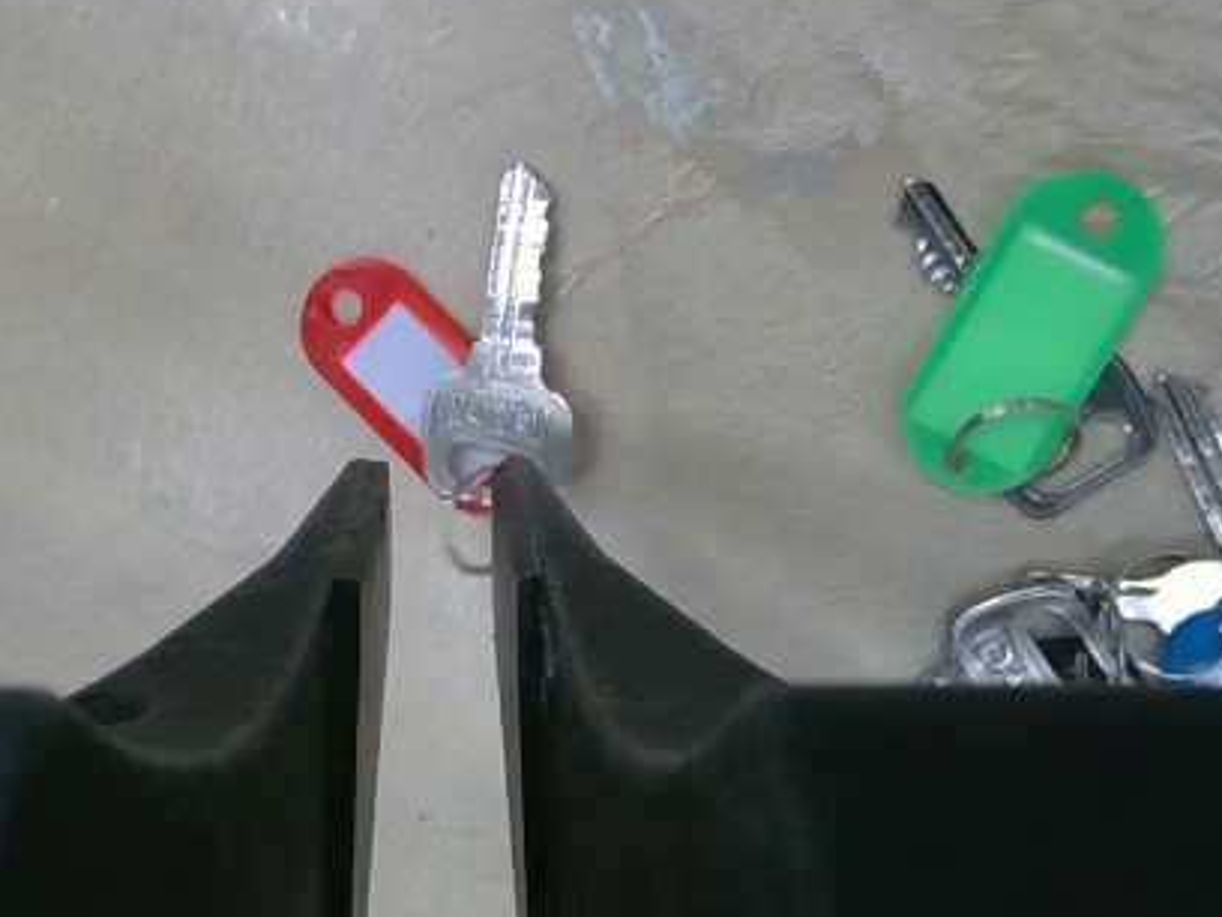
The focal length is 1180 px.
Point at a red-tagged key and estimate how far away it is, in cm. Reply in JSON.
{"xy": [378, 340], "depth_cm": 19.0}
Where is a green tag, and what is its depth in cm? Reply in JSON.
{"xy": [1064, 280], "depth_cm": 16.3}
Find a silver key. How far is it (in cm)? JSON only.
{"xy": [492, 415], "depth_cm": 18.2}
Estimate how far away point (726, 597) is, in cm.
18.6
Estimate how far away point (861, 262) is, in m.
0.173
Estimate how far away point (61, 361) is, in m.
0.206
